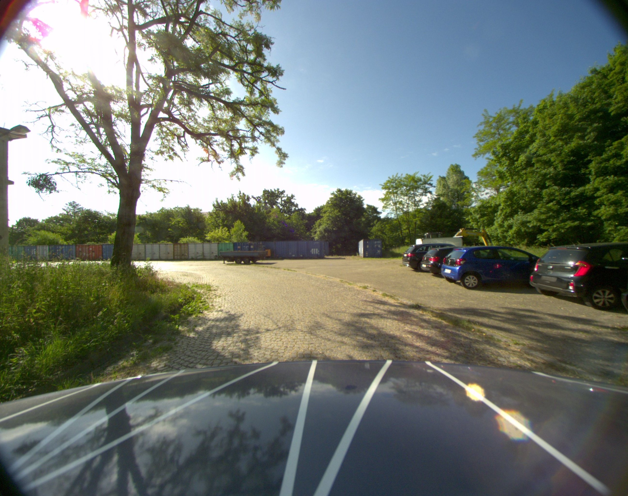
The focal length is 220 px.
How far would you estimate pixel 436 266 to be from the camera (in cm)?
1002

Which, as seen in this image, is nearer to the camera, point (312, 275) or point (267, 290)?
point (267, 290)

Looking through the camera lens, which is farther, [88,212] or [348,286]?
[88,212]

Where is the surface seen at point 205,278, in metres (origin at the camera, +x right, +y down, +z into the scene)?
(-6.66, 1.68, 13.41)

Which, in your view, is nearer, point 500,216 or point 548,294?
point 548,294

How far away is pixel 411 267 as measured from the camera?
494 inches

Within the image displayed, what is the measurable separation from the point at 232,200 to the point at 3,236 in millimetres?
46356

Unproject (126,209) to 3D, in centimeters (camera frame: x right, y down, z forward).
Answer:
(-615, -133, 717)

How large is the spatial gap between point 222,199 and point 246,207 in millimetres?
6129

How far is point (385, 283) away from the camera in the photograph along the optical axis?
10.2m

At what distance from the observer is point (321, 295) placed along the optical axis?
7.96 m

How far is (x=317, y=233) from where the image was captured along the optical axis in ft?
149

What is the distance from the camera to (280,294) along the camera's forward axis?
321 inches

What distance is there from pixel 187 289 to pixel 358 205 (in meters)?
39.3

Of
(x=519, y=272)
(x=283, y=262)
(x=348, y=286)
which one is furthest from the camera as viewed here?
(x=283, y=262)

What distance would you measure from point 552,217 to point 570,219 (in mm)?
962

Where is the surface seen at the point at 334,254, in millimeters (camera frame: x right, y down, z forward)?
(3964, 804, 45703)

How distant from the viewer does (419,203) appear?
41752mm

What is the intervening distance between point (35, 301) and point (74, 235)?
83143 millimetres

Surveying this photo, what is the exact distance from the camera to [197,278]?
13.1 metres

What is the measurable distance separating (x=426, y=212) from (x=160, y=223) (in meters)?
62.4

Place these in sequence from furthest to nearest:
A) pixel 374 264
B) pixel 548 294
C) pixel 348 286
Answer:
pixel 374 264, pixel 348 286, pixel 548 294

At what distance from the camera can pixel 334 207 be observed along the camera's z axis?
45201 millimetres
